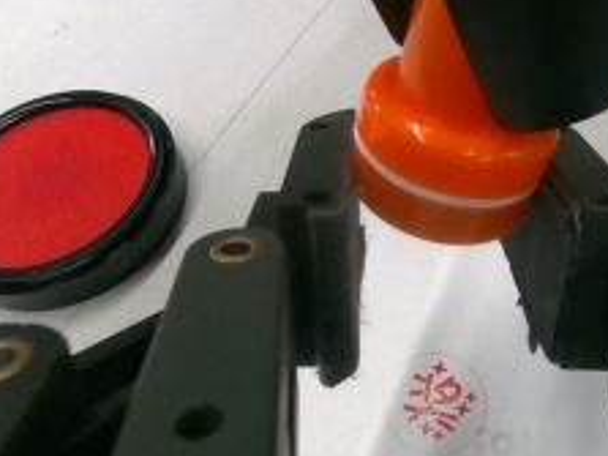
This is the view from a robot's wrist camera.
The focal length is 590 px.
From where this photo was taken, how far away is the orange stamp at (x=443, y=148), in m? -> 0.075m.
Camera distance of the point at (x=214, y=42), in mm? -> 218mm.
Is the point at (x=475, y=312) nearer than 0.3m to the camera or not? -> Yep.
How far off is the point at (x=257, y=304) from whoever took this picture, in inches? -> 2.5in.
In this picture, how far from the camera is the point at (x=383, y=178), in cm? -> 7.8cm.
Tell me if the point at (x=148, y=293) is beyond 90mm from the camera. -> Yep.
